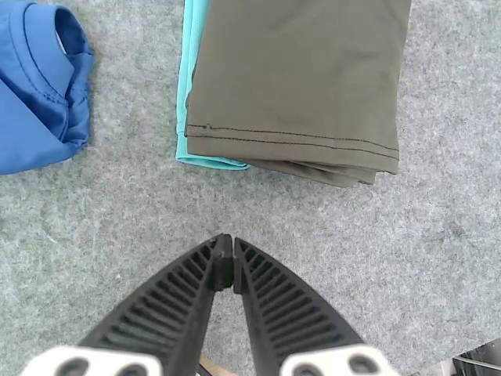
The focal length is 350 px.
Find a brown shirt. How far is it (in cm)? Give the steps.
Position in the image: (297, 71)
Edges: (179, 78), (396, 95)
Size in pixels = √((396 - 179)² + (95 - 78)²) = 218 px
Actual size ≈ 16.0 cm
Depth = focal length × actual size / size in pixels = 350 × 16.0 / 218 = 25.7 cm
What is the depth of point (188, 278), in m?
0.109
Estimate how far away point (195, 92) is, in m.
0.220
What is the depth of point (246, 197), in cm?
26.9
